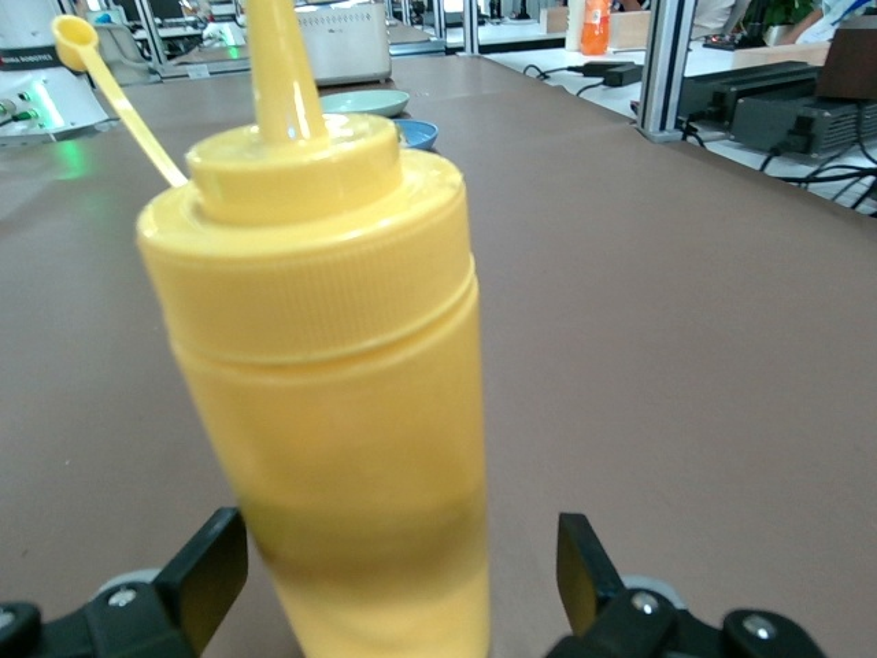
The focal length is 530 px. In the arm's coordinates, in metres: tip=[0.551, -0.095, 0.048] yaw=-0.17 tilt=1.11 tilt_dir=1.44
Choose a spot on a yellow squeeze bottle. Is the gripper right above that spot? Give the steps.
Yellow squeeze bottle: at (311, 267)
Going straight down, the gripper lands at: (406, 524)
Gap right in the picture: about -0.001 m
Gap up in the picture: about -0.032 m (as if seen from straight overhead; perspective puts the point's pixel above the landing spot)
Picture right, in the arm's axes = (cos(yaw), sin(yaw)) = (cos(-0.17), sin(-0.17)) = (0.986, -0.169)
Picture up, in the arm's axes = (-sin(yaw), cos(yaw)) = (0.169, 0.986)
Move = gap right * picture right + gap up * picture up = -0.001 * (0.986, -0.169) + (-0.032) * (0.169, 0.986) = (-0.006, -0.031) m
Goal = tip + move = (0.551, -0.095) + (-0.006, -0.031) = (0.545, -0.126) m
Length of the move = sqrt((-0.006)^2 + (-0.031)^2) = 0.032 m
Lined up (within 0.02 m)? 0.032 >= 0.02, so no
